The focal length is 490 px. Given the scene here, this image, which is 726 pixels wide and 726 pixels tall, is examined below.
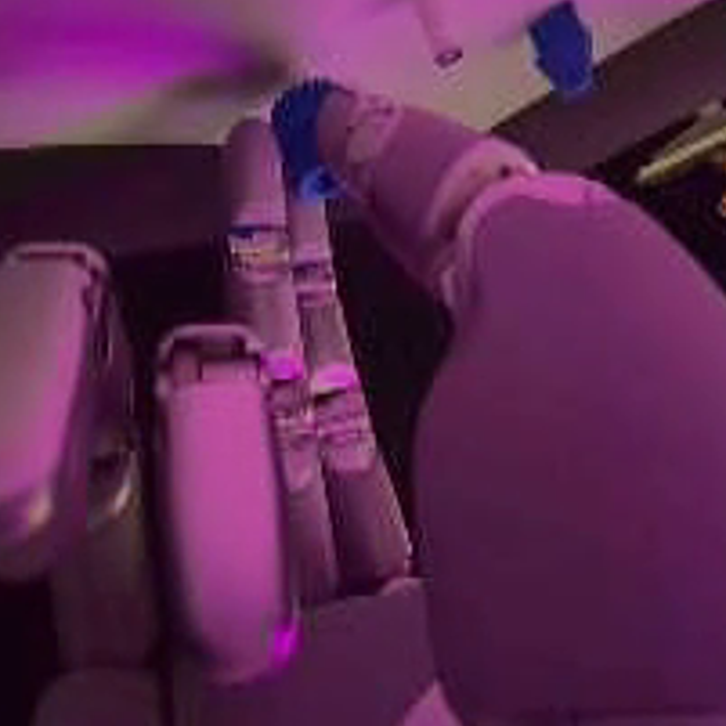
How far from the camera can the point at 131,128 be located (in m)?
0.121

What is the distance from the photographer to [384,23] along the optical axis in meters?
0.123

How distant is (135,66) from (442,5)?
0.276ft

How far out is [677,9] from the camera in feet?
0.555

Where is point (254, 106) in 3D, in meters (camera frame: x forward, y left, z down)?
(0.140, 0.034, -0.062)

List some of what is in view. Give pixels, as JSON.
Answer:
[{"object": "small blue peg", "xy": [305, 131]}]

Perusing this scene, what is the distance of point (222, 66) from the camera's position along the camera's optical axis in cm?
11.4

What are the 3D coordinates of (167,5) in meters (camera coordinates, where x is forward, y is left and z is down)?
(0.085, 0.041, -0.057)

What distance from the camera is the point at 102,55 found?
9.0 centimetres

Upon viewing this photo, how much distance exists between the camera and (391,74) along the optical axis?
0.154 metres

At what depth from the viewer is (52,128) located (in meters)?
0.102

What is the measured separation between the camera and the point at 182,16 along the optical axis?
90 mm

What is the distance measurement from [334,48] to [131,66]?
0.185ft
